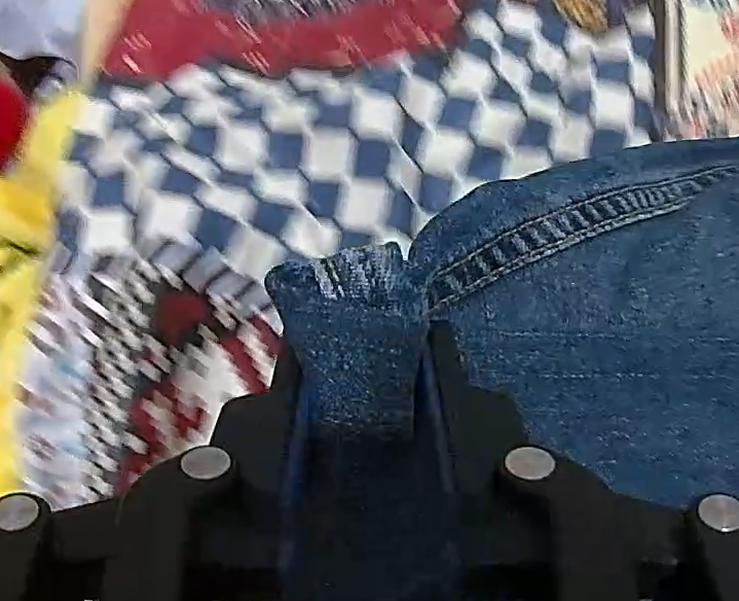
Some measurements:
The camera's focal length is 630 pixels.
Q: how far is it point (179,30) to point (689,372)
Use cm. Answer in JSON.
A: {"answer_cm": 24}
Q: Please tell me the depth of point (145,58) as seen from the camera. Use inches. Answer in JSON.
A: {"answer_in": 10}
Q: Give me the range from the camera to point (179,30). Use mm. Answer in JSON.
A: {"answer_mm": 254}
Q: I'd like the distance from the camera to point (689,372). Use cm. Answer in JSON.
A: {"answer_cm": 14}
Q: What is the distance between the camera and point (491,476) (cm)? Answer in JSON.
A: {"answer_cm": 8}
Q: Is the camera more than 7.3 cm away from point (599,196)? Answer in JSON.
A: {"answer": true}
